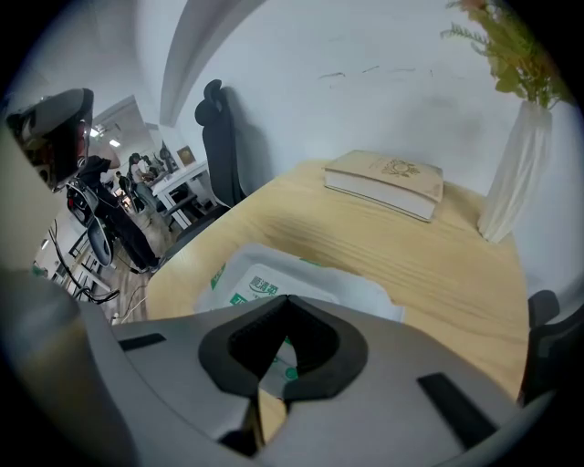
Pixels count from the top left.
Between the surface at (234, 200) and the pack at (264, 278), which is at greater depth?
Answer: The surface at (234, 200) is further away.
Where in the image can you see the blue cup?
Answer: I can't spot any blue cup.
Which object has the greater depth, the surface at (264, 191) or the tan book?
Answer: The surface at (264, 191) is further.
